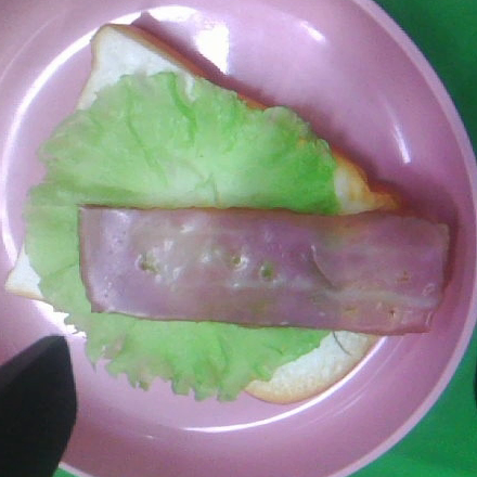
- the bread at (126, 49) position wrt fingertips: Left by 4.2 centimeters / up by 6.2 centimeters / forward by 8.2 centimeters.
- end effector approach distance the plate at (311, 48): 9.2 centimeters.
- the plate side relative to gripper (left/right): Right.
- forward TCP travel left to the lettuce: 7.6 centimeters.
